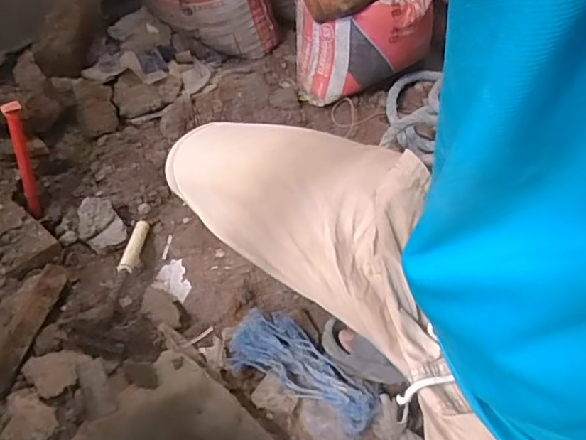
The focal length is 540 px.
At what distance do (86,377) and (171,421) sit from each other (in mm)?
158

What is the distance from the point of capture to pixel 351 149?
2.126 feet

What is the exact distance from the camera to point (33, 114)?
1081 mm

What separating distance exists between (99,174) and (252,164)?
1.887ft

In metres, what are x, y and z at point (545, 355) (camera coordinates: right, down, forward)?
(0.121, 0.065, 0.264)

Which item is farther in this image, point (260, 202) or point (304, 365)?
point (304, 365)

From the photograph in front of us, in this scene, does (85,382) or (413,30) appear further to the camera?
(413,30)

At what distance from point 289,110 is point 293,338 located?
0.574 m

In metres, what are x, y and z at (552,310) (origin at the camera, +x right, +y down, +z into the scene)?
(0.116, 0.040, 0.245)

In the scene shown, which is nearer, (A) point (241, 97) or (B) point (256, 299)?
(B) point (256, 299)

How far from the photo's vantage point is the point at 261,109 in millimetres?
1208

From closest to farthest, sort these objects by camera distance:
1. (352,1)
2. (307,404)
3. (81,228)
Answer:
(307,404) → (81,228) → (352,1)

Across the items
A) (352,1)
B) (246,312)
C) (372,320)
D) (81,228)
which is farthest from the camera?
(352,1)

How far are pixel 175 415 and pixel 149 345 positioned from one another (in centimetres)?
15.8

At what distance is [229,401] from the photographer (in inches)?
30.60

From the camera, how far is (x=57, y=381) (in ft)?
2.624

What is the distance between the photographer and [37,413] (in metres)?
0.772

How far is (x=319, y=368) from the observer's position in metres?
0.802

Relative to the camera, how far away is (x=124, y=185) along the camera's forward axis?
1100 millimetres

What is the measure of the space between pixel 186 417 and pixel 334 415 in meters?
0.206

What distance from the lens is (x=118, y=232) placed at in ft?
3.354

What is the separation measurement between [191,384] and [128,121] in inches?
23.91

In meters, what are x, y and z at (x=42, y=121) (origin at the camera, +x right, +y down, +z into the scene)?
(-0.512, -0.201, 1.095)
